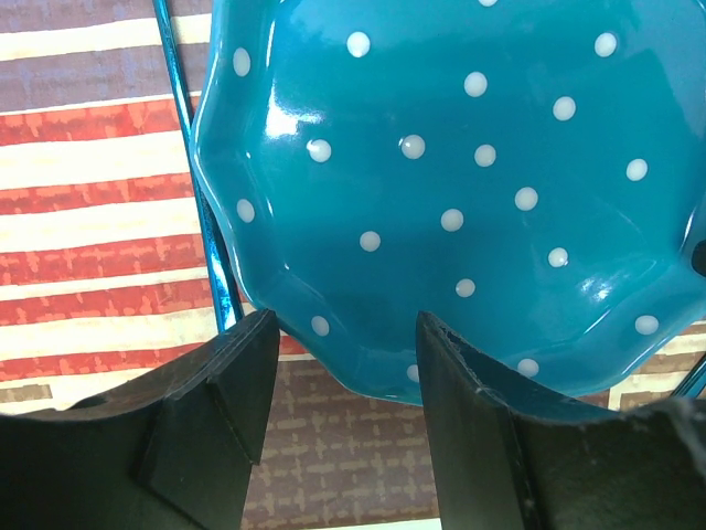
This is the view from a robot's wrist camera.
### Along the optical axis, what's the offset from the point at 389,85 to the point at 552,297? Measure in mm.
22 mm.

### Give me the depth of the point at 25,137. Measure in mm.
152 mm.

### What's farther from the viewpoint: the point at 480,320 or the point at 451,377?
The point at 480,320.

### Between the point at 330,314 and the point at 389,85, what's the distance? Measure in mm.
83 mm.

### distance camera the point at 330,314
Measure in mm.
162 mm.

